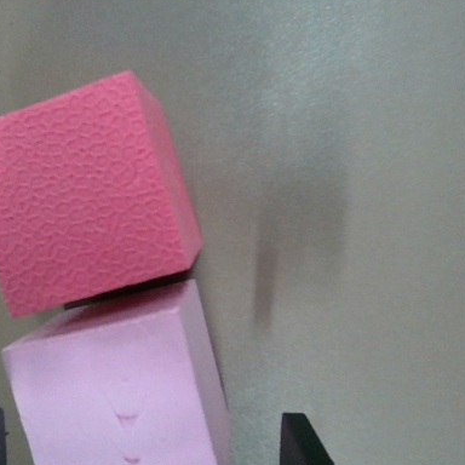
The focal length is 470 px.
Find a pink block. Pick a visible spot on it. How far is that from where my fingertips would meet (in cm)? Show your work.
Where the fingertips would meet: pixel (143, 436), depth ≈ 16.4 cm
Pink block: pixel (74, 181), depth ≈ 14.0 cm
Ahead = object depth − fingertip depth = 14.0 − 16.4 = -2.4 cm
Right of the fingertips ≈ -1.9 cm
Down from the fingertips ≈ -8.6 cm
Straight-line distance = √(ahead² + right² + down²) = √((-2.4)² + (-1.9)² + (-8.6)²) = 9.1 cm
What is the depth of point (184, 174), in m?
0.195
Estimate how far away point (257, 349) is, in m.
0.200
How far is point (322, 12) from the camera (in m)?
0.180
